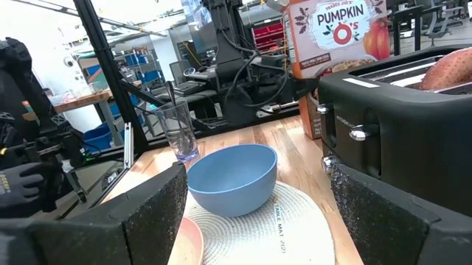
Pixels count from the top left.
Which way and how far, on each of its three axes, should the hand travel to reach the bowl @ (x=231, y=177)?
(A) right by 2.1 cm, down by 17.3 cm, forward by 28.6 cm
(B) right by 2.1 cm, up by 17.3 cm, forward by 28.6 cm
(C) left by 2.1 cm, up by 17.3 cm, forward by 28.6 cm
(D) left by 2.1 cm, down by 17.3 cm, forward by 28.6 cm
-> D
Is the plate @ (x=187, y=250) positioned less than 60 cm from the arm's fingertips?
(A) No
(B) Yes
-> B
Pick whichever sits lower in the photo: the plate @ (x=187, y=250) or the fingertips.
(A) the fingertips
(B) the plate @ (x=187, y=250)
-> B
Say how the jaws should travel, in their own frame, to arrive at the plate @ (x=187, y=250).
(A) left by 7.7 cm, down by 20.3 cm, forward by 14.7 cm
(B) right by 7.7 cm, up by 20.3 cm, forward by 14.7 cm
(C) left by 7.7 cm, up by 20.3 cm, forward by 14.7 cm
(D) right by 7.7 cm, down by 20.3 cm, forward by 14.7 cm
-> A
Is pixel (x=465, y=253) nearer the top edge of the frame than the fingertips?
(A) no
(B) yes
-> A
